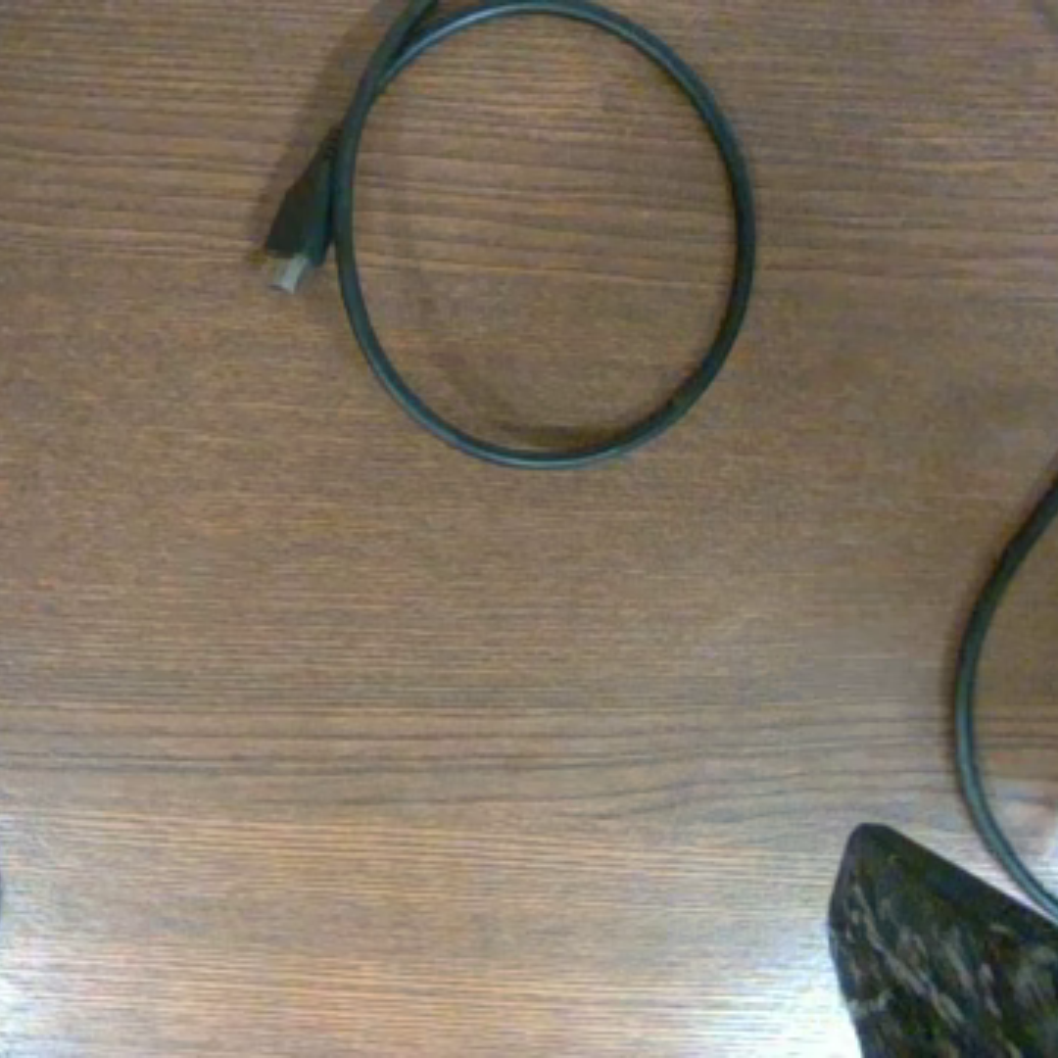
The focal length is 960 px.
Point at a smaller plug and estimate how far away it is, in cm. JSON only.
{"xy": [298, 239], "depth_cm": 29.3}
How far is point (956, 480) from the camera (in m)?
0.301
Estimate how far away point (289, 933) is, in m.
0.308
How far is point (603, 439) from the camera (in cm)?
30.1
